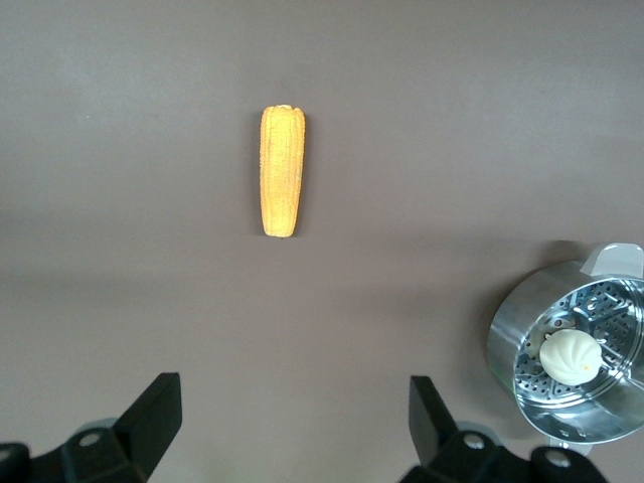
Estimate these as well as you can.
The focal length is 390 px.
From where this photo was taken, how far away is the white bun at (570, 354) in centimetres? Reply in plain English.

Maybe 53 cm.

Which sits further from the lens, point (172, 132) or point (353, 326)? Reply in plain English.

Point (353, 326) is further.

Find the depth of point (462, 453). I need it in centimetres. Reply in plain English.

10 cm.

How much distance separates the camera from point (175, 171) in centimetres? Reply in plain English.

48 cm from the camera.

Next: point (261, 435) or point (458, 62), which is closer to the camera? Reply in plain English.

point (458, 62)

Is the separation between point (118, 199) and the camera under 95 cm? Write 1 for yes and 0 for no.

1

